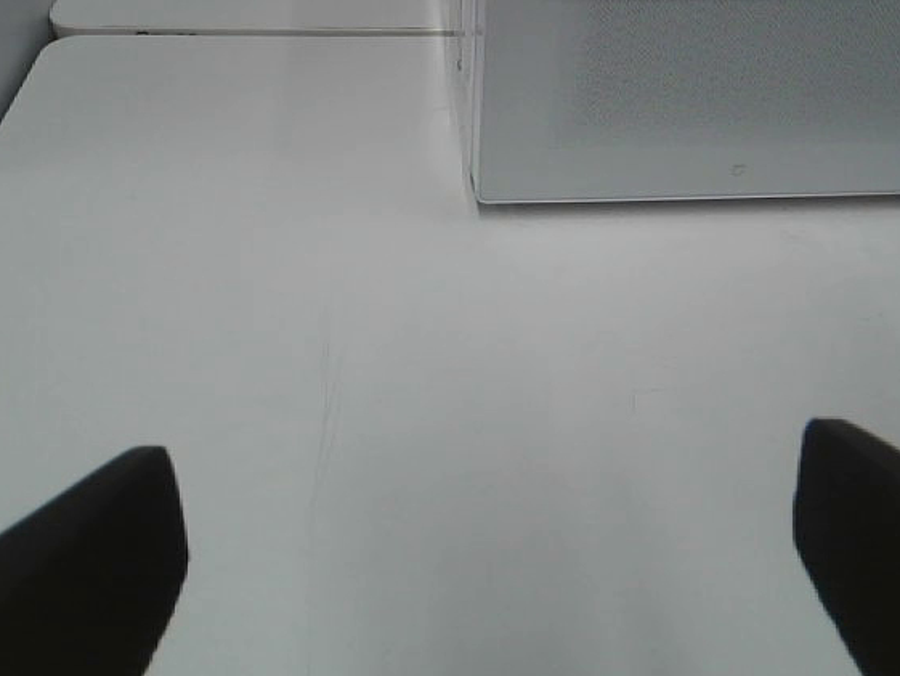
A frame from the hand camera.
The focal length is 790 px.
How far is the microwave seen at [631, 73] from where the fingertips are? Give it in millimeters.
386 mm

